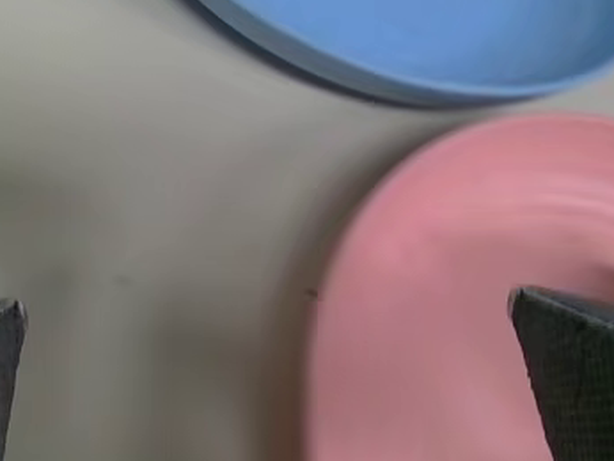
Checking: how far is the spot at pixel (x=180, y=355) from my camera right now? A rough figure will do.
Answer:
172 mm
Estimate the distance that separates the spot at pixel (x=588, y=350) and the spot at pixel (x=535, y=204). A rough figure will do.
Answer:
152 mm
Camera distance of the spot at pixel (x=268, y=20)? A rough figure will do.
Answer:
205 mm
